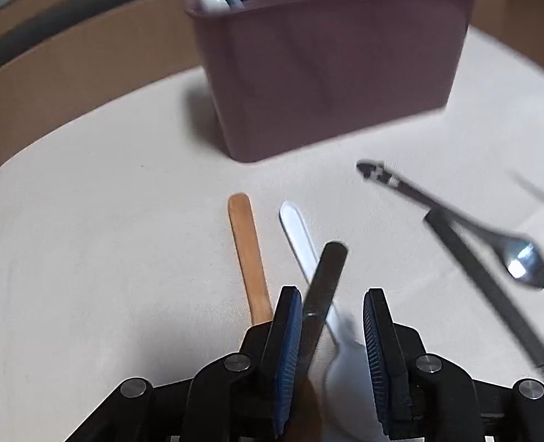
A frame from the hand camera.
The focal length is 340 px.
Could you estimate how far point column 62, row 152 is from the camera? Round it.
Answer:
27 cm
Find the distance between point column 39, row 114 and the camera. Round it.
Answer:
28 cm
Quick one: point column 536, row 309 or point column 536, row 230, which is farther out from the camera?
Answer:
point column 536, row 230
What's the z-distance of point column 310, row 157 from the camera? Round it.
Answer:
22 cm
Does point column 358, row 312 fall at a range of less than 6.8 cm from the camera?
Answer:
no
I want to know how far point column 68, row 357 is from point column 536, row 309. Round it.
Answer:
25 cm
